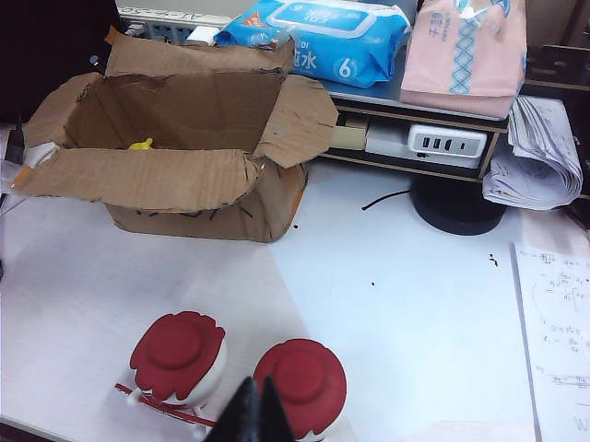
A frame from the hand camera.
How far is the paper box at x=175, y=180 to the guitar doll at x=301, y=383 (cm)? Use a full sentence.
Between the paper box at x=175, y=180 and the guitar doll at x=301, y=383, the distance is 18.4 cm.
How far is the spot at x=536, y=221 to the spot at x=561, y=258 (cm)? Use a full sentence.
Between the spot at x=536, y=221 and the spot at x=561, y=258, the distance is 5.5 cm.
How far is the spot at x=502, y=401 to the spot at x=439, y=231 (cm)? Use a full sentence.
Between the spot at x=502, y=401 and the spot at x=439, y=231, the distance is 18.6 cm.
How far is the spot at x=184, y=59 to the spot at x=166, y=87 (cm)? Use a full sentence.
Between the spot at x=184, y=59 and the spot at x=166, y=87, the distance is 3.5 cm.
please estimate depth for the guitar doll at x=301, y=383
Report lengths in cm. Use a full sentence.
Measured from the camera, the guitar doll at x=301, y=383 is 26.9 cm away.
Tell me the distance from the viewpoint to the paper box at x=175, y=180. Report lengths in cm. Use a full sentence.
The paper box at x=175, y=180 lies at roughly 33.9 cm from the camera.
